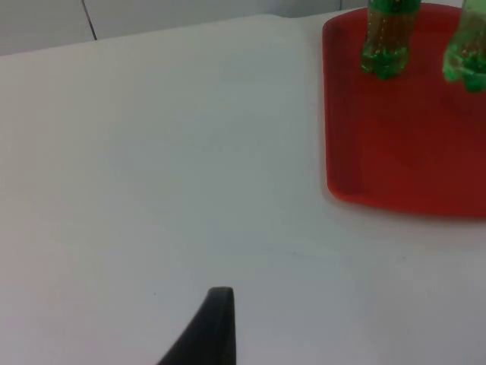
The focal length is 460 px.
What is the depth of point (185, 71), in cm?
65.6
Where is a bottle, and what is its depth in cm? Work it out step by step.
Location: (390, 17)
Edges: (366, 33), (407, 40)
Size in the image = √((407 - 366)² + (40 - 33)²) = 42 px
Real size ≈ 5.1 cm
Distance = focal length · real size / size in the image = 460 · 5.1 / 42 = 55.9 cm
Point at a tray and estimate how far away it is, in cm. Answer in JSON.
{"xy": [405, 136], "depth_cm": 55.1}
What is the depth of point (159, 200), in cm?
51.0
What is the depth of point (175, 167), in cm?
53.9
